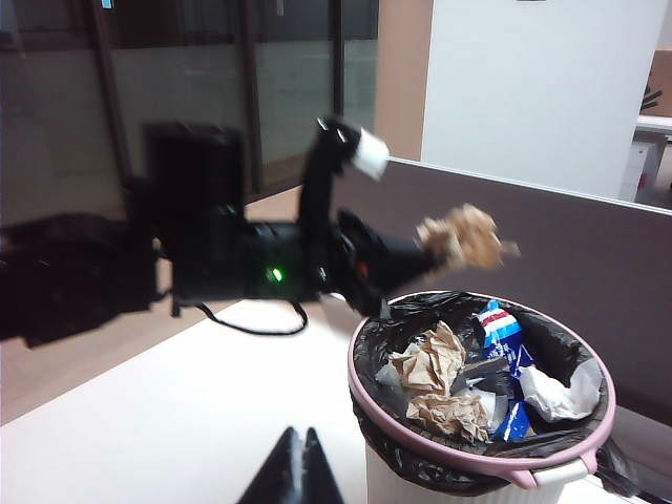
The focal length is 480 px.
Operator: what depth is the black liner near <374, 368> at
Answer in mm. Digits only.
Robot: 501
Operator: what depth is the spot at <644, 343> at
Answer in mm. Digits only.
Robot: 677
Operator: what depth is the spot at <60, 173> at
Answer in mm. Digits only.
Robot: 2682
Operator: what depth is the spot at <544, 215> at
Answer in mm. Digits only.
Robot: 702
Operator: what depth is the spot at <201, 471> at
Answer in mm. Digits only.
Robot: 660
